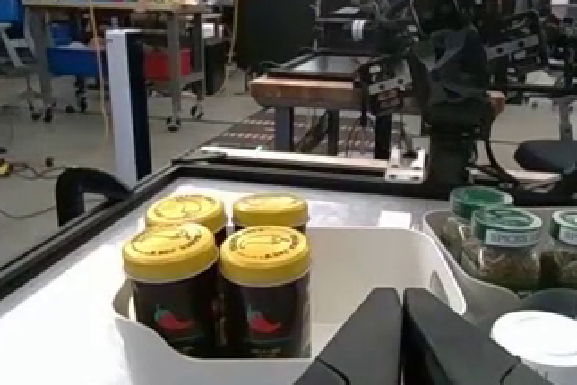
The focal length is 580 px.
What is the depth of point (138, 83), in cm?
284.1
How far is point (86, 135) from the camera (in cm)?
446.4
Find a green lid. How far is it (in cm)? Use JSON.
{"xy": [473, 199], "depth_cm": 42.6}
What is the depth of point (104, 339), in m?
0.423
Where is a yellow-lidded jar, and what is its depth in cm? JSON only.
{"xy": [266, 255], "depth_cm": 30.1}
